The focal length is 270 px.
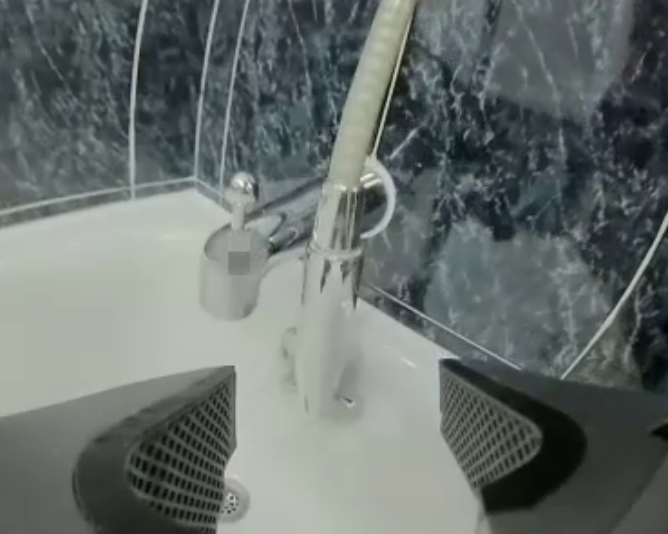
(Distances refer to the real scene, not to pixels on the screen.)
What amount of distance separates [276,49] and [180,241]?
265 millimetres

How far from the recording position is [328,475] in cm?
19.5

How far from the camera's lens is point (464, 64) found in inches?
6.27

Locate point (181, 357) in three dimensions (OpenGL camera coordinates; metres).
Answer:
(-0.137, -0.085, -0.231)

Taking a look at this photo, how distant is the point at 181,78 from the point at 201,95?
41mm

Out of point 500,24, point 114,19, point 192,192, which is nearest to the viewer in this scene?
point 500,24

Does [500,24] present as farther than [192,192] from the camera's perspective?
No

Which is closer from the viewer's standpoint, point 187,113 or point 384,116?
point 384,116

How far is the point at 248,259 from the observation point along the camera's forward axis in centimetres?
15.8

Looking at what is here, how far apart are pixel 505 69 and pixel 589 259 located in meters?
0.15

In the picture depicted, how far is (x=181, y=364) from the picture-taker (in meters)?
0.23

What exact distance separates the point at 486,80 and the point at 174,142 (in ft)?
1.35

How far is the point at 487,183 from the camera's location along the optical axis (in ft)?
0.60

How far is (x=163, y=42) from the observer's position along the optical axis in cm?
25.8

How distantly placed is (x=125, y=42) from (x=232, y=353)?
1.285 feet

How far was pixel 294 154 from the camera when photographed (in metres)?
0.28

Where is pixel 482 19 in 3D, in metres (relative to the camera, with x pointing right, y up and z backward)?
(0.110, 0.178, -0.137)

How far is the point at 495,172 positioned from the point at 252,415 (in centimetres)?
27.3

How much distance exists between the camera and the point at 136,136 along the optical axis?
307 millimetres

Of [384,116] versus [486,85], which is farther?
[384,116]

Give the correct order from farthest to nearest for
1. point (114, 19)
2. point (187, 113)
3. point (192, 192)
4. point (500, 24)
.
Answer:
1. point (192, 192)
2. point (187, 113)
3. point (114, 19)
4. point (500, 24)

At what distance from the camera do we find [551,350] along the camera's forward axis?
19.1 cm

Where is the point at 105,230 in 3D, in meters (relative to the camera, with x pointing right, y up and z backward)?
(-0.294, 0.039, -0.293)
